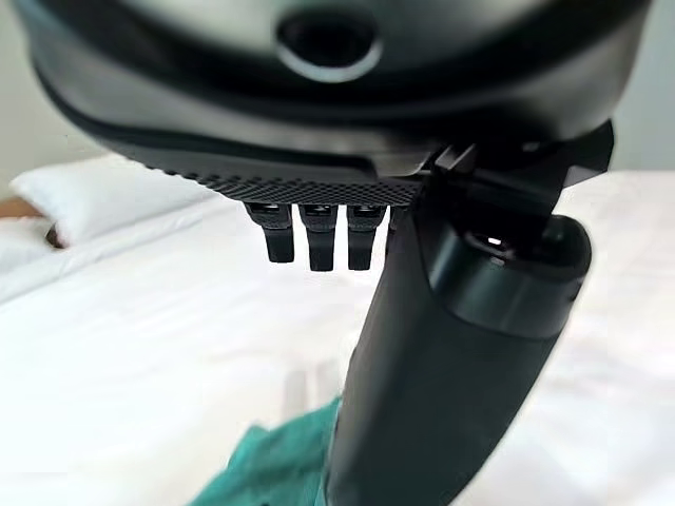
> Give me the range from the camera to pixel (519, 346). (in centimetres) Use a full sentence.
Along the camera's viewing axis, pixel (519, 346) is 6.5cm out.
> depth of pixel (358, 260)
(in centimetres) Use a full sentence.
Pixel (358, 260) lies at roughly 18.4cm from the camera.
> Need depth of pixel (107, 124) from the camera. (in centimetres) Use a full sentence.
The camera is separated from pixel (107, 124) by 6.4cm.
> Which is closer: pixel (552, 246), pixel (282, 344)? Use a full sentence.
Of pixel (552, 246) and pixel (282, 344), the camera is closer to pixel (552, 246).
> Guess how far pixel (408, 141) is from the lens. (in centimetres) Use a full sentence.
Pixel (408, 141) is at a depth of 6.2cm.
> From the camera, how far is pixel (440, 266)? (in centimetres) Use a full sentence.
In this image, the depth of pixel (440, 266) is roughly 6.3cm.
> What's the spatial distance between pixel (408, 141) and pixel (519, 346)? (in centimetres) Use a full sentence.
Pixel (408, 141) and pixel (519, 346) are 4.7cm apart.
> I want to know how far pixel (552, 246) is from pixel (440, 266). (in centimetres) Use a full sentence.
The real-world distance between pixel (552, 246) and pixel (440, 266) is approximately 2.3cm.
